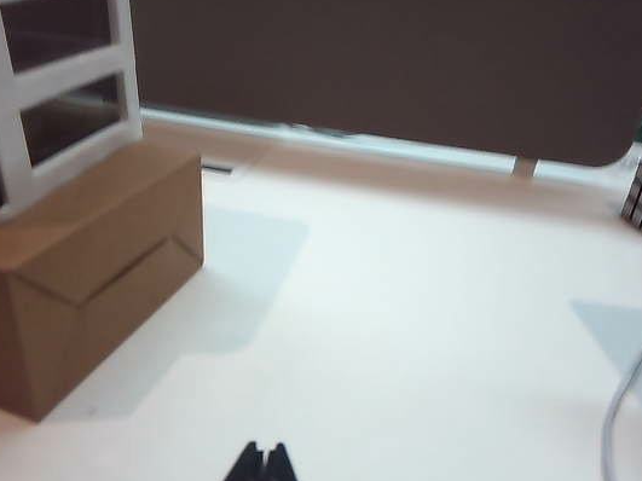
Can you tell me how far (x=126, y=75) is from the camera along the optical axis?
1.192 feet

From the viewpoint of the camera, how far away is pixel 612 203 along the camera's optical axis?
0.602 meters

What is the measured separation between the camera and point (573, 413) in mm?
320

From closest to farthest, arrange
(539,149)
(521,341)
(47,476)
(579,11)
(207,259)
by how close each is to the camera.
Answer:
(47,476) < (521,341) < (207,259) < (579,11) < (539,149)

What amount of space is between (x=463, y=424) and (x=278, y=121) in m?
0.474

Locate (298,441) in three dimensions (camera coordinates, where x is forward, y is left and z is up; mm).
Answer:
(286, 12, -105)

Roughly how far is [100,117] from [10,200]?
0.335 ft

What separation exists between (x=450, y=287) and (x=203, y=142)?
373 mm

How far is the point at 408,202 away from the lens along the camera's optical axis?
1.840ft

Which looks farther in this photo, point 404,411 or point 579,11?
point 579,11

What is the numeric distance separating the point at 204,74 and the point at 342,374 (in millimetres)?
472

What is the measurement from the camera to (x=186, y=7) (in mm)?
642

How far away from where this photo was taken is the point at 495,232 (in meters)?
0.516

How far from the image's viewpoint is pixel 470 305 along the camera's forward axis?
41.0cm

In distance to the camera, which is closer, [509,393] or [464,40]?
[509,393]

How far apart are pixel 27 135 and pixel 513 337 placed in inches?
12.98

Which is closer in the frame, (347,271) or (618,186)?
(347,271)

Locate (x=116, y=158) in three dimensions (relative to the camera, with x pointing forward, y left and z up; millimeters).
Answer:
(359, 133, 53)

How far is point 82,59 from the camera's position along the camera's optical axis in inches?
12.94

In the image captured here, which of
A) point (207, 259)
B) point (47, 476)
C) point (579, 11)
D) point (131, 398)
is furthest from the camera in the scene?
point (579, 11)

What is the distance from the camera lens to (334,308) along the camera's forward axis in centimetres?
39.1

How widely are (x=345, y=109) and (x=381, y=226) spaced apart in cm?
20.2

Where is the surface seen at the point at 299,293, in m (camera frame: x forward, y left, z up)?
(0.404, 0.016, -0.039)
